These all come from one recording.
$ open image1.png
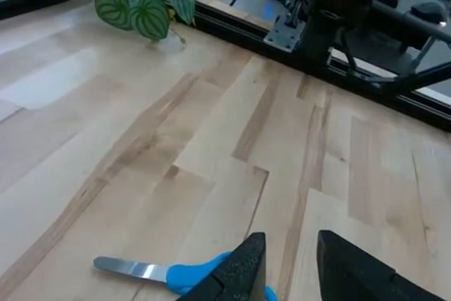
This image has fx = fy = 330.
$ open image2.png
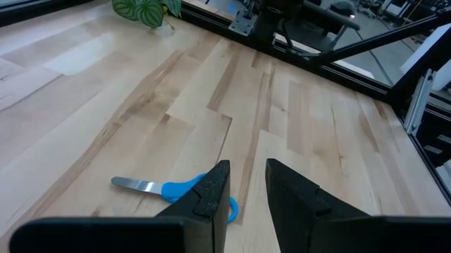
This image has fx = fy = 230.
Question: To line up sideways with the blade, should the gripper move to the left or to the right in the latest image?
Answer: Left

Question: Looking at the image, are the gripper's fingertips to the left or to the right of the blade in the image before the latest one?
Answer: Right

